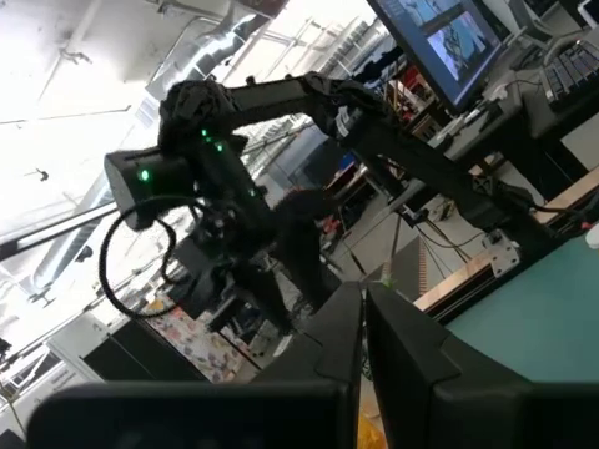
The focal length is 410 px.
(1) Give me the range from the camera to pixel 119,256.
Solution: Roughly 459.4 centimetres
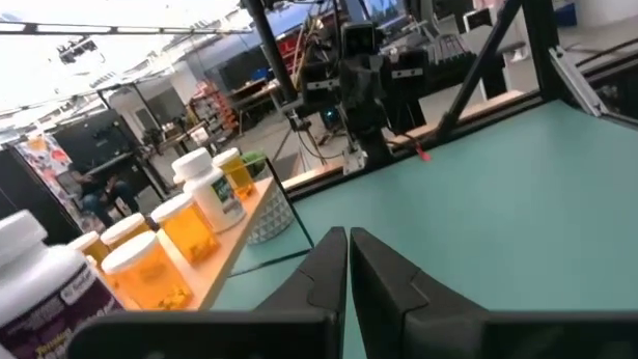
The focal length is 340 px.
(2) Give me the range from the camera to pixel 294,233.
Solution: Roughly 63.3 centimetres
